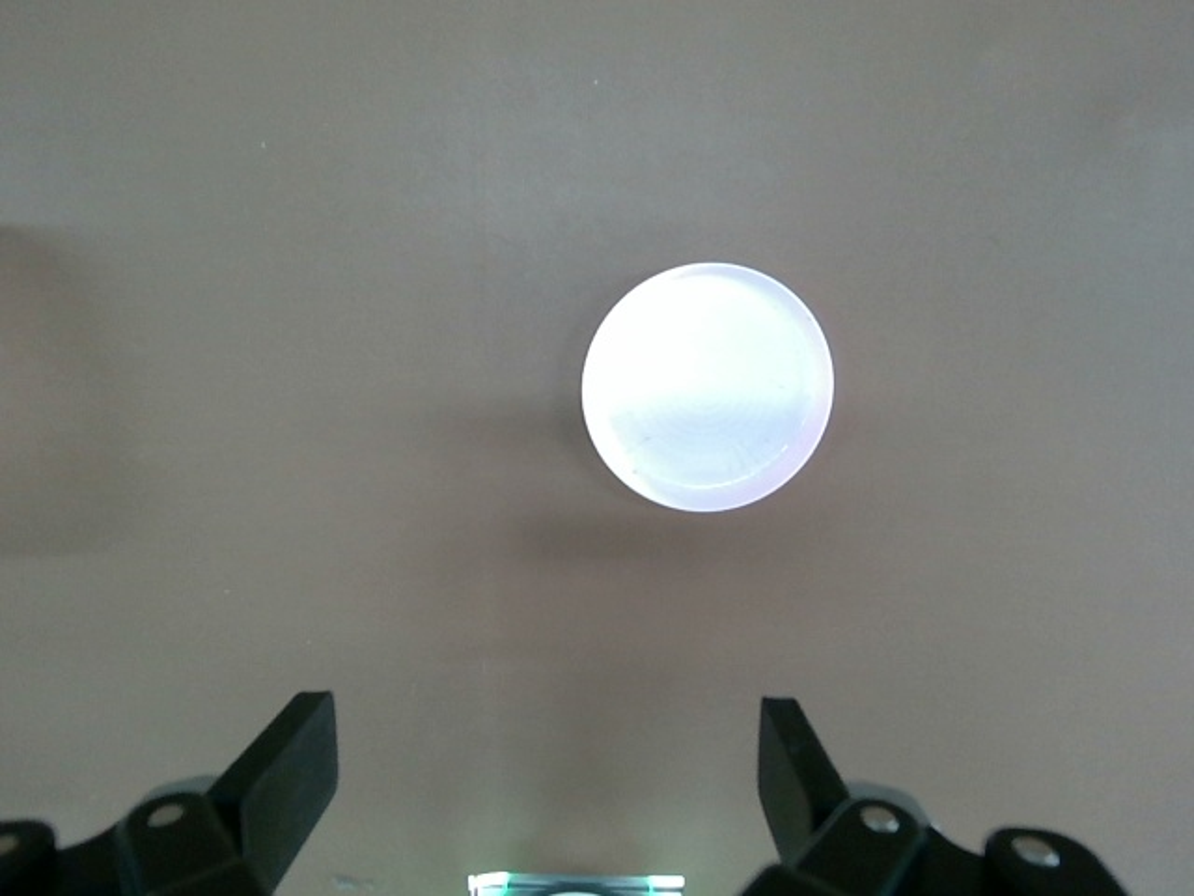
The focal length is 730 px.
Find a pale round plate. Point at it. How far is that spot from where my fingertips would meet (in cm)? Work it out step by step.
Where the fingertips would meet: pixel (553, 714), depth ≈ 16.4 cm
Pale round plate: pixel (706, 383), depth ≈ 54.8 cm
Forward = object depth - fingertip depth = 54.8 - 16.4 = 38.4 cm
Right of the fingertips ≈ 9.0 cm
Down from the fingertips ≈ -11.1 cm
Distance = √(forward² + right² + down²) = √(38.4² + 9.0² + (-11.1)²) = 41.0 cm
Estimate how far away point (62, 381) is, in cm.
55.5
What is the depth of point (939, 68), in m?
0.498
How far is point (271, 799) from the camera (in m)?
0.121
